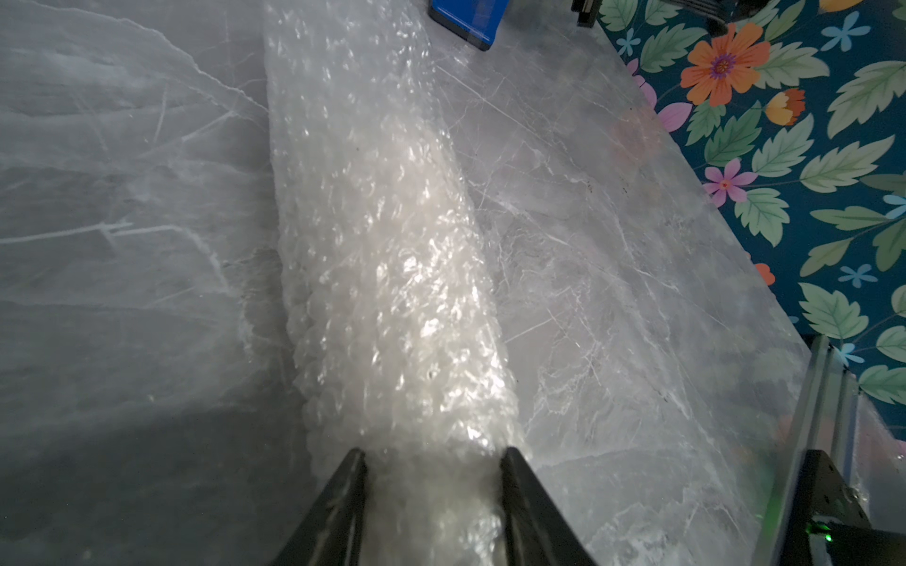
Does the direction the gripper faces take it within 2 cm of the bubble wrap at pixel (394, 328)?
No

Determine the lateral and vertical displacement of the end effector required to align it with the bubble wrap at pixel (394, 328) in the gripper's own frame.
It's 0.014 m to the left and 0.033 m up in the gripper's frame.

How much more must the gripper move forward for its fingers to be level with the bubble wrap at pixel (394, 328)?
The bubble wrap at pixel (394, 328): 0.018 m.

